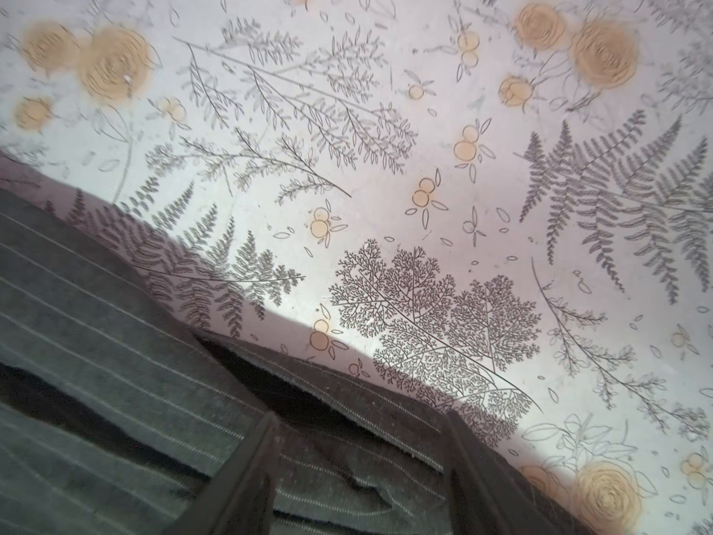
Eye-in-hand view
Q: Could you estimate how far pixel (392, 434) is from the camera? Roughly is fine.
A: roughly 15 cm
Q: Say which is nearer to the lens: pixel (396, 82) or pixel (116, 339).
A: pixel (116, 339)
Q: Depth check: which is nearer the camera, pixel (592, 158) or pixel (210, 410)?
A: pixel (210, 410)
